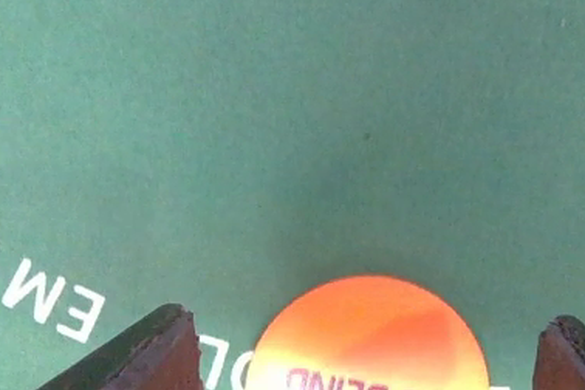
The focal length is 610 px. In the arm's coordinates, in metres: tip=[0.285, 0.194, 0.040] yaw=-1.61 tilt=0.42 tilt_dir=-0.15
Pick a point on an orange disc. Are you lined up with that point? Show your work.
Orange disc: pixel (369, 384)
Where the gripper would land: (368, 296)
Offset right in the picture ~ 0.001 m
Offset up in the picture ~ -0.017 m
Picture right, in the arm's axes = (cos(yaw), sin(yaw)) = (cos(-1.61), sin(-1.61)) = (-0.039, -0.999)
Picture up, in the arm's axes = (-sin(yaw), cos(yaw)) = (0.999, -0.039)
Move = offset right * picture right + offset up * picture up = 0.001 * (-0.039, -0.999) + (-0.017) * (0.999, -0.039) = (-0.017, 0.000) m
Goal = tip + move = (0.285, 0.194) + (-0.017, 0.000) = (0.268, 0.194) m
Length of the move = sqrt((-0.017)**2 + 0.000**2) = 0.017 m
Lined up (within 0.02 m)? 0.017 < 0.02, so yes
